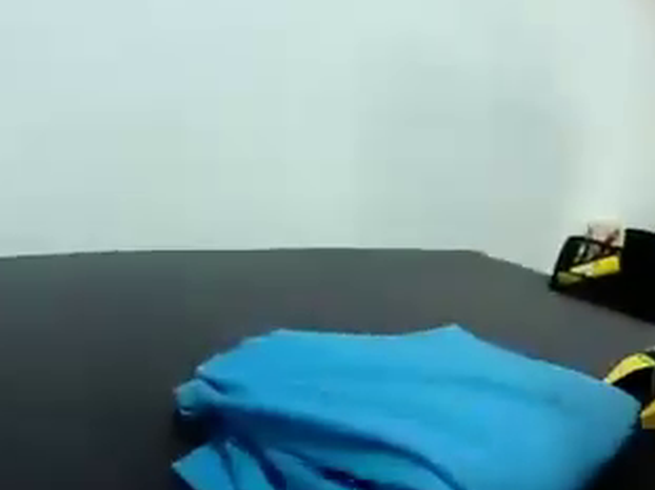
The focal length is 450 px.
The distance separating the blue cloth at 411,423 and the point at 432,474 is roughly 0.02 m.
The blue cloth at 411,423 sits 0.13 m from the camera.
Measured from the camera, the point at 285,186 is 0.69 m away.
